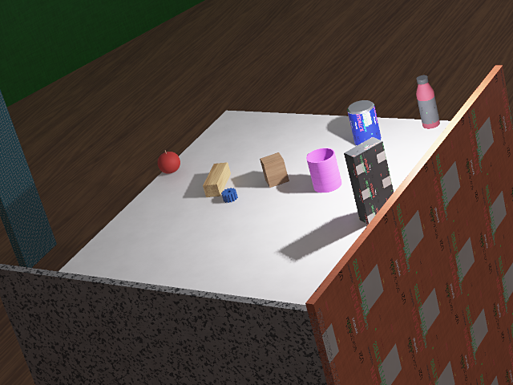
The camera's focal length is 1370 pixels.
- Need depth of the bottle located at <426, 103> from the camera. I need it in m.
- 3.67 m
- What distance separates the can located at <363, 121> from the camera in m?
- 3.65 m
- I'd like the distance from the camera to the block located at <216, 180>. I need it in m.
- 3.66 m
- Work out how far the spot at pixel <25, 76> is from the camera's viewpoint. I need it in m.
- 6.76 m
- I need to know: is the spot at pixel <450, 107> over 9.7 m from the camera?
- nope
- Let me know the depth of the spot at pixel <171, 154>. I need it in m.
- 3.82 m
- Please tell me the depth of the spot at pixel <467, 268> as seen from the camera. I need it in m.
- 3.45 m
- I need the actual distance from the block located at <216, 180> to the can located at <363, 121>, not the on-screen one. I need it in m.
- 0.42 m
